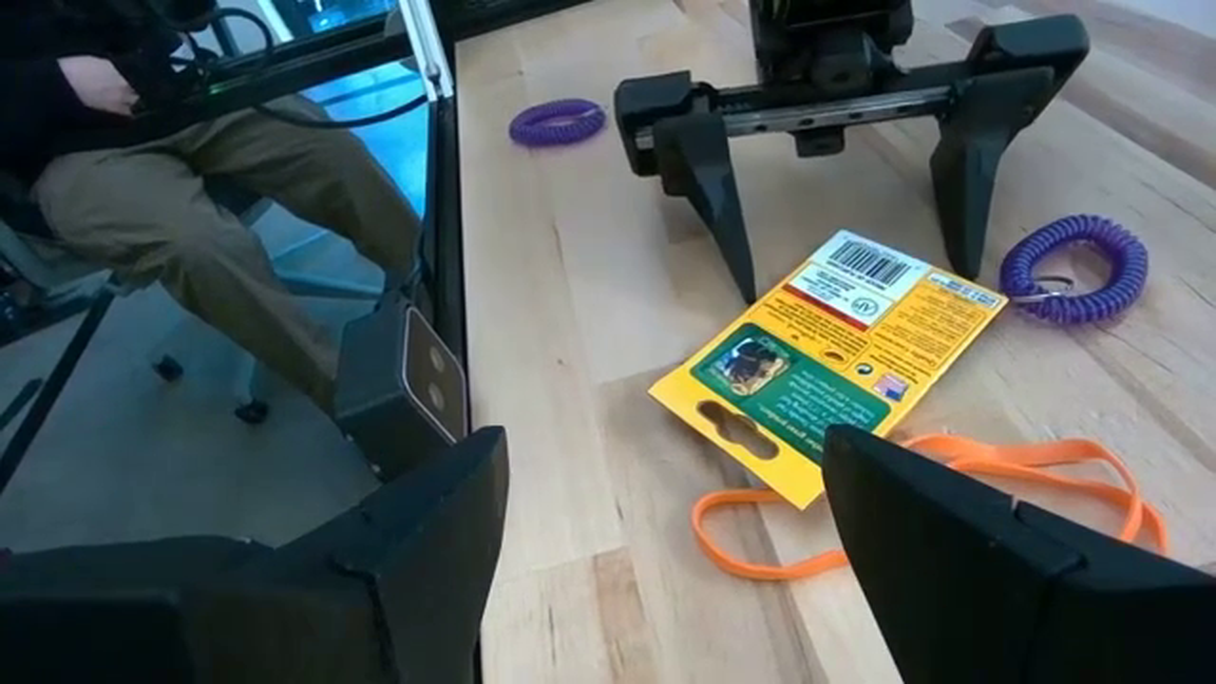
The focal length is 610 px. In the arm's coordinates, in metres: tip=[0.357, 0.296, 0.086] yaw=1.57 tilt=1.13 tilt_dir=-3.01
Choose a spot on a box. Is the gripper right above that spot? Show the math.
Box: pixel (835, 361)
Where the gripper would land: (750, 619)
Offset right in the image ≈ 0.043 m
Offset up in the image ≈ 0.083 m
Image right, in the arm's axes = (cos(yaw), sin(yaw)) = (cos(1.57), sin(1.57)) = (0.001, 1.000)
Image up, in the arm's axes = (-sin(yaw), cos(yaw)) = (-1.000, 0.001)
Move = offset right * image right + offset up * image up = 0.043 * (0.001, 1.000) + 0.083 * (-1.000, 0.001) = (-0.083, 0.043) m
Target = tip + move = (0.357, 0.296) + (-0.083, 0.043) = (0.274, 0.339) m
Distance to move = sqrt((-0.083)^2 + 0.043^2) = 0.093 m
Lined up (within 0.02 m)? 0.093 >= 0.02, so no
